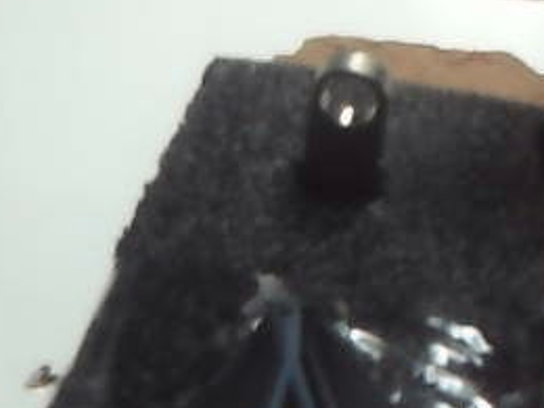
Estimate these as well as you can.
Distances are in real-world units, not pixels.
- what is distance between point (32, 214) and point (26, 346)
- 3 centimeters.
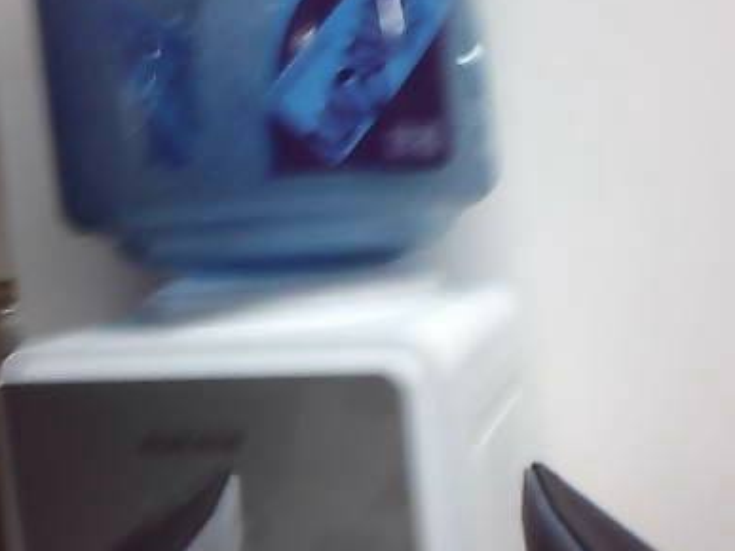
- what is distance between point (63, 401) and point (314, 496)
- 14 centimeters.
